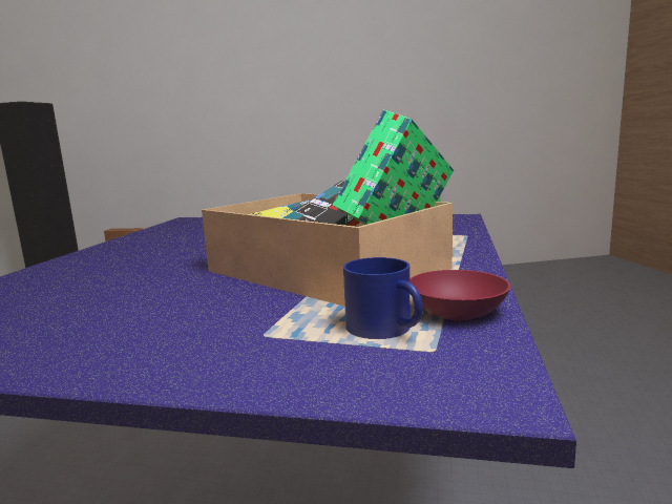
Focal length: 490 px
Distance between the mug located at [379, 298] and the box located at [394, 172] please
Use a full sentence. Taking depth into account, the mug located at [379, 298] and the box located at [394, 172] are 9.1 in apart.
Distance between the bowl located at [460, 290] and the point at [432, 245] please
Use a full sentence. Taking depth into account, the bowl located at [460, 290] and the point at [432, 245] are 5.0 in apart.
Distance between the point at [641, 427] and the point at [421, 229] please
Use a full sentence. Taking depth into account, the point at [641, 427] and the point at [421, 229] are 62.1 in apart.
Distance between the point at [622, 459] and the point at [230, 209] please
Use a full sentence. Taking depth into account, the point at [622, 459] and the point at [230, 209] are 61.6 in apart.
